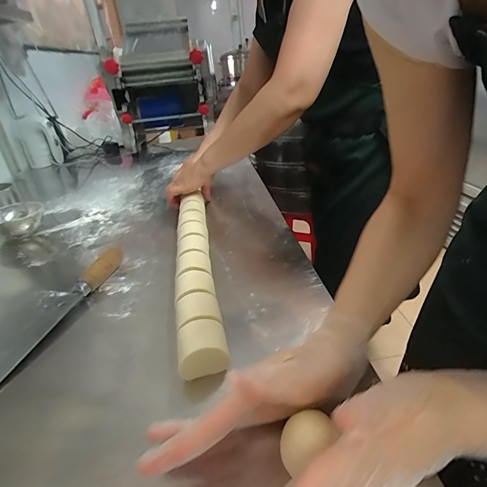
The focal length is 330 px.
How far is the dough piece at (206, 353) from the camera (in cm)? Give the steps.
Endpoints: (201, 318), (201, 377)
Actual span ≈ 6.3 cm
Span in pixels = 377 − 318 = 59 px
Distance = focal length × actual span ÷ span in pixels = 330 × 6.3 ÷ 59 = 35.2 cm
